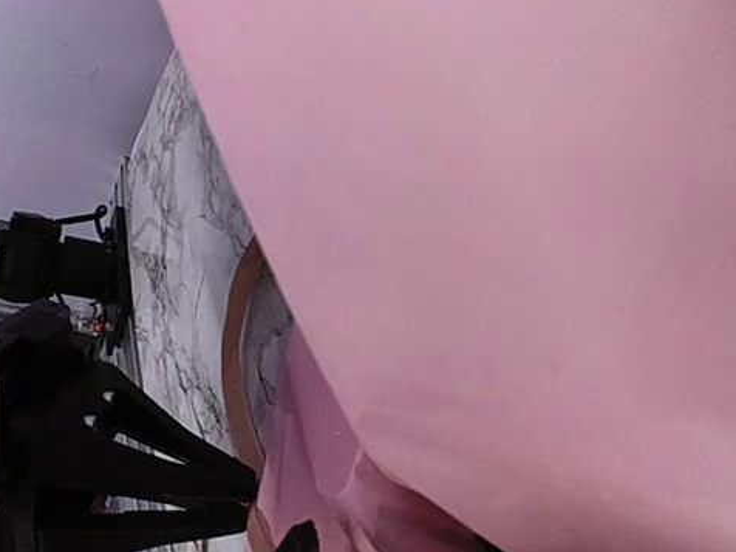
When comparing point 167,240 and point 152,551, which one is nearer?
point 152,551

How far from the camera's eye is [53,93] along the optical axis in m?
0.58

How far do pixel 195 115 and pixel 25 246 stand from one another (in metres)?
0.22

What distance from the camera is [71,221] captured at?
0.61 metres

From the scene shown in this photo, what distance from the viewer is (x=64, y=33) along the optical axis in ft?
1.79

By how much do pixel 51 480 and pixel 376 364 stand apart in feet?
0.39

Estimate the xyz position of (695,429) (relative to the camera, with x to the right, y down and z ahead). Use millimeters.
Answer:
(50, 24, 69)

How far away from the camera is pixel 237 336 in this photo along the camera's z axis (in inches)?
9.40

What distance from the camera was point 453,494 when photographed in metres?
0.09

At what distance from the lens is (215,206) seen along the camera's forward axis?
0.30 metres

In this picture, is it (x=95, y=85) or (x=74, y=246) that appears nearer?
(x=74, y=246)

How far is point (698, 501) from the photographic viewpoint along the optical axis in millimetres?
65

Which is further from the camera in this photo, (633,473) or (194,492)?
(194,492)

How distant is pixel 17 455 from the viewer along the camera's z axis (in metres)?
0.14

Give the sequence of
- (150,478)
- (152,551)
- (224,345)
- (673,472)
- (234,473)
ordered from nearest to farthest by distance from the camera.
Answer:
1. (673,472)
2. (150,478)
3. (234,473)
4. (224,345)
5. (152,551)

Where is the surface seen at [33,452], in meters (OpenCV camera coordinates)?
(-0.104, 0.054, 0.137)

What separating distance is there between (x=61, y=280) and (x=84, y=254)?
37mm

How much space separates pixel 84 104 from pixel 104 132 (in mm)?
50

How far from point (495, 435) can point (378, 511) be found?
0.03 meters

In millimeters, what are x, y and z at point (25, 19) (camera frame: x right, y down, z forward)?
(-424, -313, 512)

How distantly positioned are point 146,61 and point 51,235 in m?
0.28

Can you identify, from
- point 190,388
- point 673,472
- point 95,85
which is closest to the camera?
point 673,472

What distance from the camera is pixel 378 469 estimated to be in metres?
0.11
